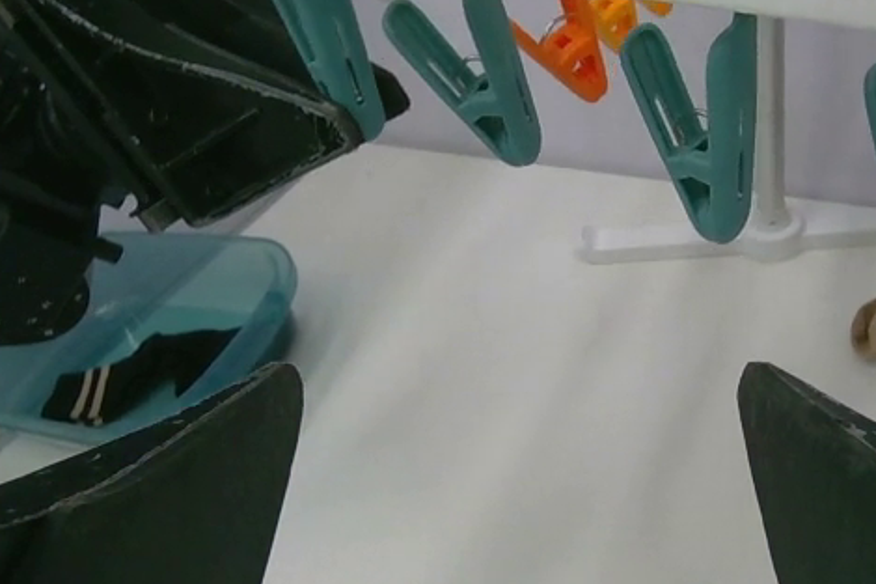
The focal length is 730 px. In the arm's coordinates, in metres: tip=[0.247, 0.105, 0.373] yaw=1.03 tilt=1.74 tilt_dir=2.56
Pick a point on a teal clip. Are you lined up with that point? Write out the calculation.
Teal clip: pixel (711, 161)
Where the gripper would land if lowered straight down: below the picture
Error right in the picture ≈ 0.051 m
Error up in the picture ≈ 0.060 m
Picture right, in the arm's axes = (cos(yaw), sin(yaw)) = (cos(1.03), sin(1.03)) = (0.515, 0.857)
Picture up, in the arm's axes = (-sin(yaw), cos(yaw)) = (-0.857, 0.515)
Move = error right × picture right + error up × picture up = 0.051 × (0.515, 0.857) + 0.060 × (-0.857, 0.515) = (-0.025, 0.075) m
Target = tip + move = (0.247, 0.105) + (-0.025, 0.075) = (0.222, 0.180) m
Distance to move = √((-0.025)² + 0.075²) = 0.079 m
Lined up (within 0.02 m)? 0.079 ≥ 0.02, so no
